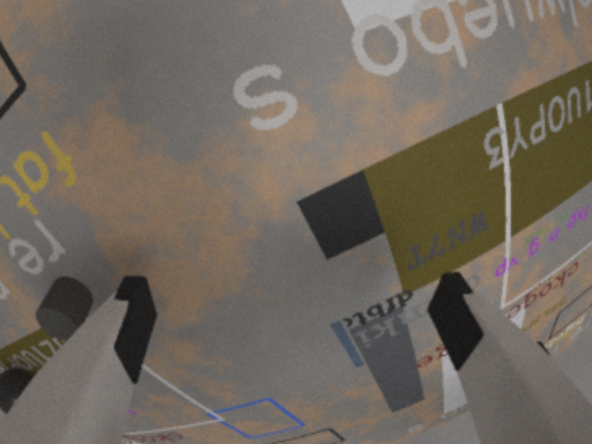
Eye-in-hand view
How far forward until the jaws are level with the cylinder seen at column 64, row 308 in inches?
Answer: It's 0.4 inches.
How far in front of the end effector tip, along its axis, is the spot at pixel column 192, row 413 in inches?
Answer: Estimated 1.2 inches.
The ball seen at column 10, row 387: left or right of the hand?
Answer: That's left.
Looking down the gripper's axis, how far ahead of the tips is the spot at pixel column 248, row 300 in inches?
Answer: 1.3 inches.
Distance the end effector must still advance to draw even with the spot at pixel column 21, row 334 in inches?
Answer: 1.0 inches more.
